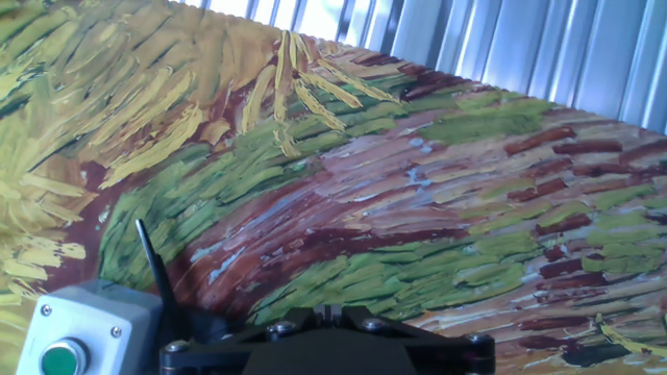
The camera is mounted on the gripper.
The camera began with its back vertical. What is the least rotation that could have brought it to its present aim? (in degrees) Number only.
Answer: 88
